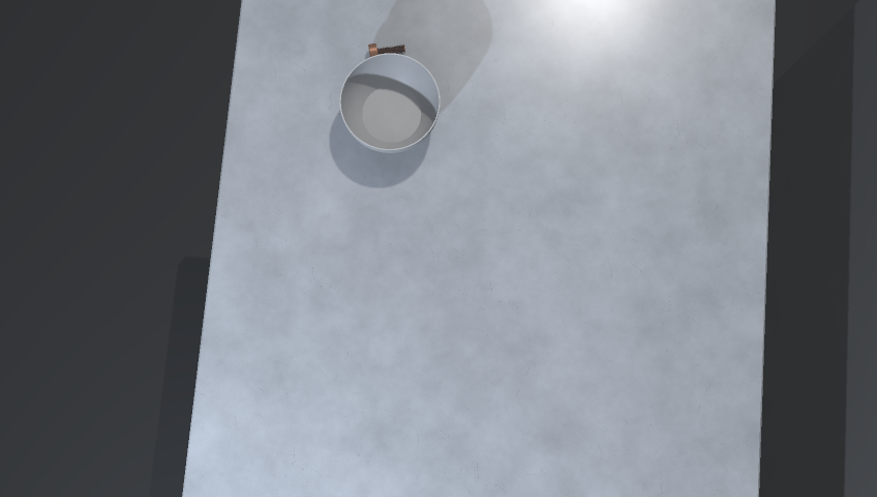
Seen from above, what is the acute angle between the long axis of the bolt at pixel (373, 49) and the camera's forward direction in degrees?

About 80 degrees

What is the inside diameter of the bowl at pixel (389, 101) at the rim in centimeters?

About 9.8 centimetres

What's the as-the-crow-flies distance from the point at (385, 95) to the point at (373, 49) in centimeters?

About 4.9 centimetres

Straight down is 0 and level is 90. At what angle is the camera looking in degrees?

About 9 degrees

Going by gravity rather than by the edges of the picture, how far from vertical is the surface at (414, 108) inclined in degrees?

About 89 degrees

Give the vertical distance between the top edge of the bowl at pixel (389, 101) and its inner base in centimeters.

About 4.4 centimetres

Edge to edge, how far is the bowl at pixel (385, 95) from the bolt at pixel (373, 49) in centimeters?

About 1.6 centimetres

